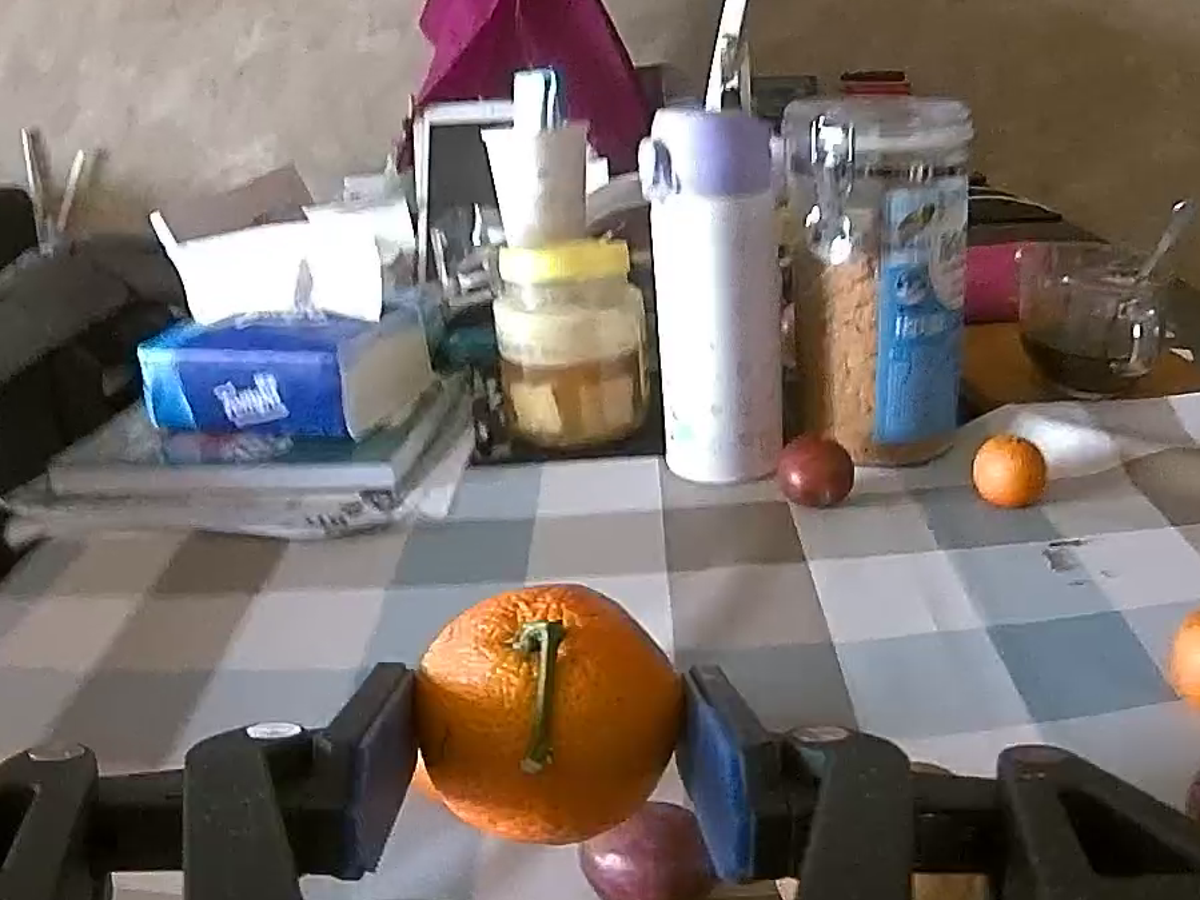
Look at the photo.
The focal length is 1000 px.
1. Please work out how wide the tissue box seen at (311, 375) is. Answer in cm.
Close to 7.0 cm.
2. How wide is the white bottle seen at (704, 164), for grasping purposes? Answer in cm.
Around 6.2 cm across.
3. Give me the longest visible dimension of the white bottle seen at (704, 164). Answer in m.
It comes to about 0.189 m.
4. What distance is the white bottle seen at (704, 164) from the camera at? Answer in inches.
18.1 in from the camera.
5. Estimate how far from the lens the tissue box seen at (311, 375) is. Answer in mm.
Close to 559 mm.
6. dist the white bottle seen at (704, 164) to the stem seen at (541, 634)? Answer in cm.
Around 37.1 cm.
